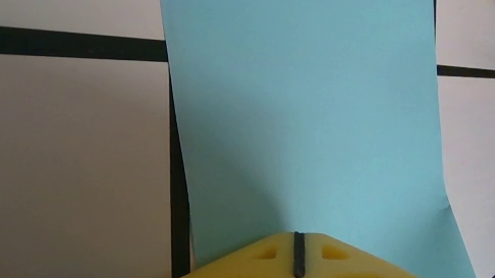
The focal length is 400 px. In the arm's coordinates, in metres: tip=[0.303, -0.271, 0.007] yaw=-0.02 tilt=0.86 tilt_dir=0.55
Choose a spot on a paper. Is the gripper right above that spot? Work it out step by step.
Paper: pixel (305, 64)
Going straight down, the gripper lands at: (282, 247)
Gap right in the image ~ 0.007 m
Gap up in the image ~ 0.044 m
Image right, in the arm's axes = (cos(yaw), sin(yaw)) = (cos(-0.02), sin(-0.02)) = (1.000, -0.020)
Image up, in the arm's axes = (-sin(yaw), cos(yaw)) = (0.020, 1.000)
Move = gap right * image right + gap up * image up = 0.007 * (1.000, -0.020) + 0.044 * (0.020, 1.000) = (0.008, 0.044) m
Goal = tip + move = (0.303, -0.271) + (0.008, 0.044) = (0.311, -0.227) m
Length of the move = sqrt(0.008**2 + 0.044**2) = 0.045 m
Lined up (within 0.02 m)? 0.045 >= 0.02, so no
